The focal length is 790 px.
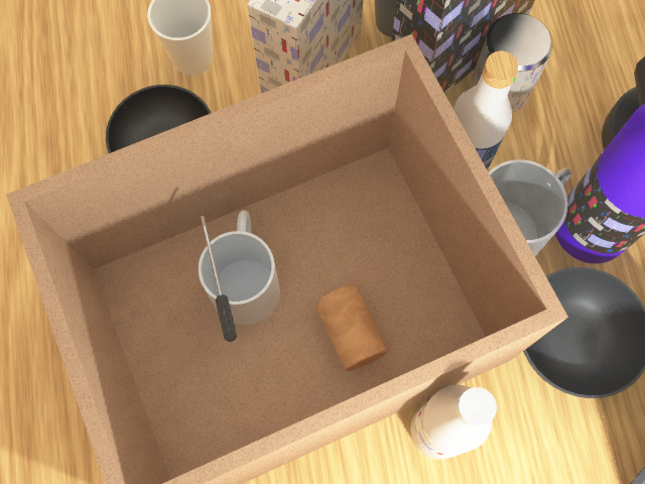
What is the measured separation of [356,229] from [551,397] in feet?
0.938

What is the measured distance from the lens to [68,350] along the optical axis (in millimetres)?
654

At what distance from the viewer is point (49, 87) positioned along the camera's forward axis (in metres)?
0.979

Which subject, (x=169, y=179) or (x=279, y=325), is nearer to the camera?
(x=169, y=179)

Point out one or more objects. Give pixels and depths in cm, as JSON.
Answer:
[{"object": "bowl", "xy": [592, 336], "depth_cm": 87.4}, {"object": "screwdriver", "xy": [221, 298], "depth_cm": 77.5}, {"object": "cup", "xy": [182, 24], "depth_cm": 96.5}, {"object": "bottle", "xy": [454, 421], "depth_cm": 66.4}]

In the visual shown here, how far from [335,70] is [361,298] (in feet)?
0.833

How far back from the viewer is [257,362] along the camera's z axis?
2.846 feet

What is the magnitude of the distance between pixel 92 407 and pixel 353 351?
0.287 meters

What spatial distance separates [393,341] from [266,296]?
15.9cm

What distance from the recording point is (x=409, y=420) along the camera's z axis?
2.789ft

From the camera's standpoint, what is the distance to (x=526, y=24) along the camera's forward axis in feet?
2.875

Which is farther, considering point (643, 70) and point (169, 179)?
point (643, 70)

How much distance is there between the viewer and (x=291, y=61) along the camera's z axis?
837mm

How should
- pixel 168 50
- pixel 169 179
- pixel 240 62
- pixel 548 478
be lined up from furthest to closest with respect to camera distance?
pixel 240 62 → pixel 168 50 → pixel 548 478 → pixel 169 179

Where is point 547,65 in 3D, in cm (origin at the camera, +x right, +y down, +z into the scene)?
(28.2, -22.2, 98.5)

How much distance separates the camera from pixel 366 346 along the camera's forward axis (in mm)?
823

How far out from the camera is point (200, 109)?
94.2cm

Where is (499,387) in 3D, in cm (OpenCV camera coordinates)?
(19.4, 15.9, 86.1)
